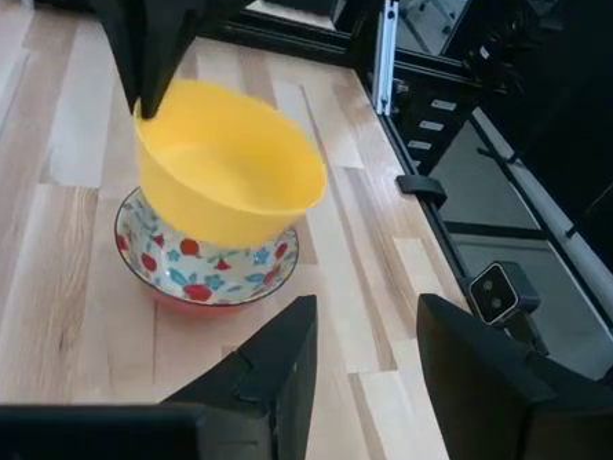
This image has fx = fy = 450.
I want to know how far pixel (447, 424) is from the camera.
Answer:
Pixel (447, 424) lies at roughly 3.4 in from the camera.
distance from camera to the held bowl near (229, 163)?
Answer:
Looking through the camera, the held bowl near (229, 163) is about 11.9 in away.
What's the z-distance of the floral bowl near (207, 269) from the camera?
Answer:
The photo places the floral bowl near (207, 269) at a depth of 10.3 in.
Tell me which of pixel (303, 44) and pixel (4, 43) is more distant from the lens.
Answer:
Of pixel (303, 44) and pixel (4, 43), the one farther from the camera is pixel (303, 44).
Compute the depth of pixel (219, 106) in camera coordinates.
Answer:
The camera is separated from pixel (219, 106) by 11.5 in.
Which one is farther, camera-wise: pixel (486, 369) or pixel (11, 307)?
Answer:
Comparing how far pixel (486, 369) and pixel (11, 307) are from the camera, the farther is pixel (11, 307).
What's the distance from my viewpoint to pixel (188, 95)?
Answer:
Pixel (188, 95) appears at a camera distance of 11.0 in.
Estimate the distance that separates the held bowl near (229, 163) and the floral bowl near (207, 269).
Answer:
As the crow flies, the held bowl near (229, 163) to the floral bowl near (207, 269) is 3.1 in.
